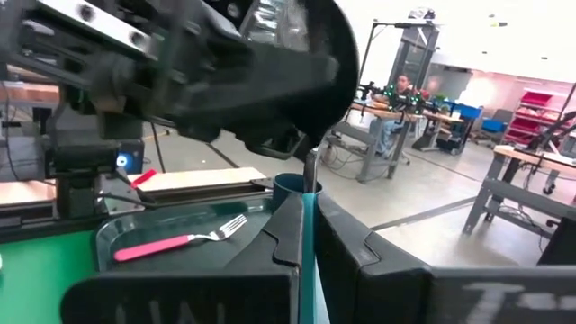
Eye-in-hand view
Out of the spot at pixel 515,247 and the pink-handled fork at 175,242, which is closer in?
the pink-handled fork at 175,242
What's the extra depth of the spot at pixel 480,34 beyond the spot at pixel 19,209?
approximately 4.67 m
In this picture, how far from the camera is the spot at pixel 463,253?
approximately 2.36 m
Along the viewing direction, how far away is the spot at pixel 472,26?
approximately 5.11 m
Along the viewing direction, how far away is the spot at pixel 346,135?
approximately 3.91 m
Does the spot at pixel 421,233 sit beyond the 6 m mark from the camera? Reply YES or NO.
NO
